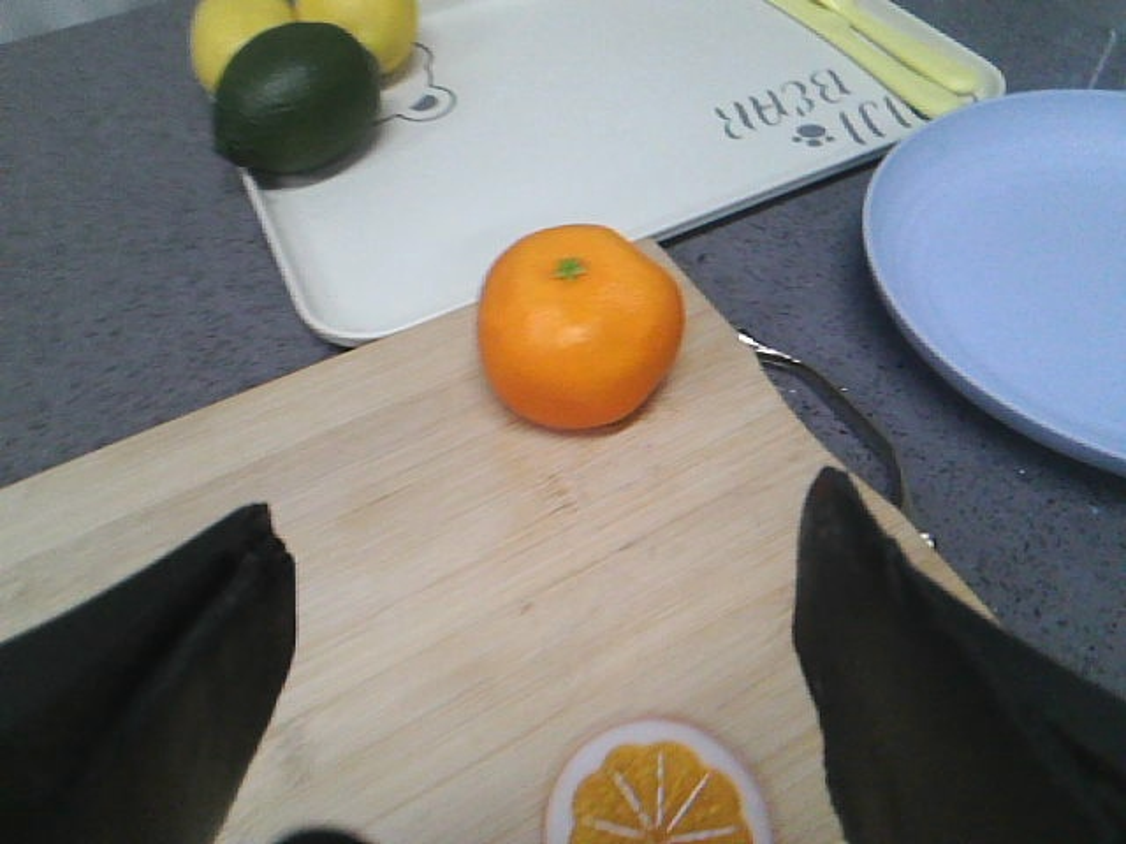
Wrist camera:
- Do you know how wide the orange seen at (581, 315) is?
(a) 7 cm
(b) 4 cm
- a
